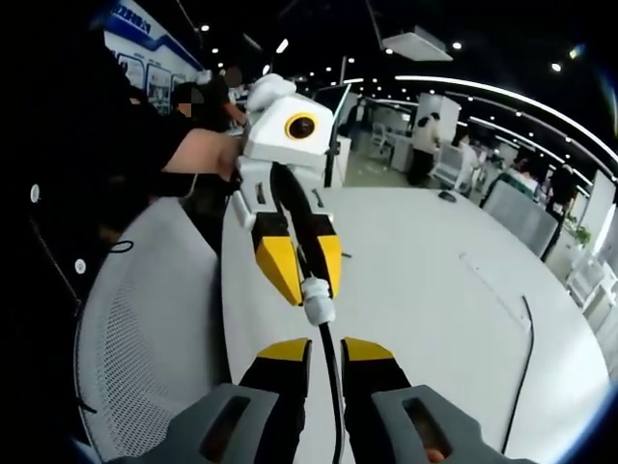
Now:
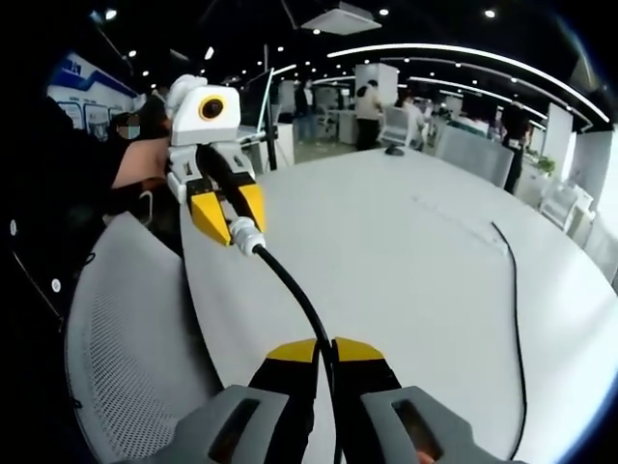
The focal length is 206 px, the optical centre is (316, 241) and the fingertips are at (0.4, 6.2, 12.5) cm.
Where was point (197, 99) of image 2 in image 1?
[286, 111]
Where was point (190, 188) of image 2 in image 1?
[261, 221]
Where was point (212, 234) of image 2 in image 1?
[280, 286]
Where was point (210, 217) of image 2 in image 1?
[282, 267]
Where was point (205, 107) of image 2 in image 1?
[293, 124]
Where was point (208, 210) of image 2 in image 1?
[279, 258]
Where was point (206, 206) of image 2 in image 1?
[278, 253]
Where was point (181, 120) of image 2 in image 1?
[261, 129]
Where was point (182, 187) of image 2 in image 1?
[250, 217]
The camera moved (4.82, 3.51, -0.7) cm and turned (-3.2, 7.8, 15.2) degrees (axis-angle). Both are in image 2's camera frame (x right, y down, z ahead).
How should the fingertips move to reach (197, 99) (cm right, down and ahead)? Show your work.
Same point in image 1: (286, 111)
Lens distortion: too large to triangulate
Depth by eye ≈ 14.1 cm
Right of the camera ≈ -11.8 cm
Down from the camera ≈ -14.0 cm
Offset = (right, down, depth) − fingertips = (-11.8, -14.0, 14.1) − (0.4, 6.2, 12.5) = (-12.2, -20.2, 1.6) cm
If I closed now, would that point be between the fingertips? no
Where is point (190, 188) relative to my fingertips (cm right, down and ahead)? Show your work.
Same point in image 1: (261, 221)
Lens distortion: too large to triangulate
Depth by eye ≈ 15.0 cm
Right of the camera ≈ -10.9 cm
Down from the camera ≈ -4.6 cm
Offset = (right, down, depth) − fingertips = (-10.9, -4.6, 15.0) − (0.4, 6.2, 12.5) = (-11.3, -10.8, 2.5) cm
If I closed now, would that point be between the fingertips? no
